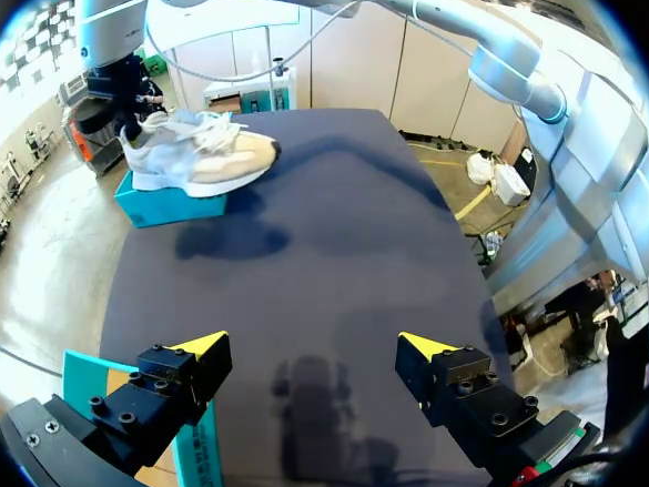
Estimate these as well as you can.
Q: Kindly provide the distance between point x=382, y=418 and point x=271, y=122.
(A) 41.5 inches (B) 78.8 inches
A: A
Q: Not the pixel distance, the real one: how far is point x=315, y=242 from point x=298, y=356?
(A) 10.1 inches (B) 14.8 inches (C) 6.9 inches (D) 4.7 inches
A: A
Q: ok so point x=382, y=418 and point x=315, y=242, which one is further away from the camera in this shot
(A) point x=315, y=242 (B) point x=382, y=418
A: A
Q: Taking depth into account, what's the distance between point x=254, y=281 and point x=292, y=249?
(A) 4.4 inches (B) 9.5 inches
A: A
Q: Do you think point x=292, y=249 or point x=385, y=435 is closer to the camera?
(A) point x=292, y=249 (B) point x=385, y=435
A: B
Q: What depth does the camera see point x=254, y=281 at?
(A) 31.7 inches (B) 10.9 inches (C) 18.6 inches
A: C
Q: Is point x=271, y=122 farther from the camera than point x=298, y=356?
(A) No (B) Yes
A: B
